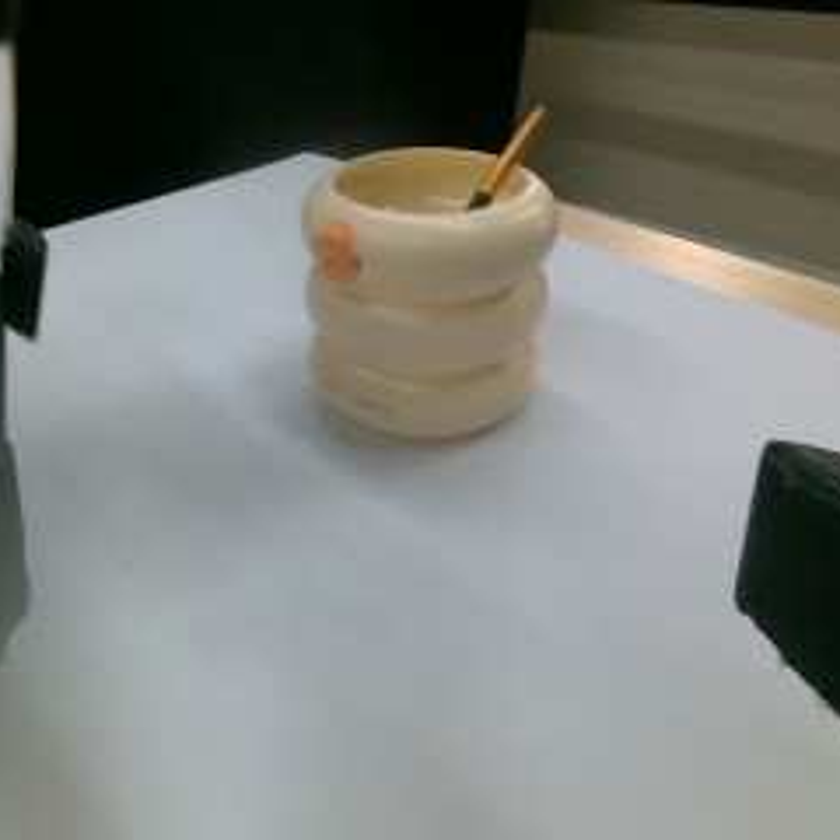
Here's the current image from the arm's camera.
Estimate the distance from the camera to the cup at [425, 285].
10.9 inches.

How wide is the cup at [425, 285], so I know how far to open the claw?
3.8 inches.

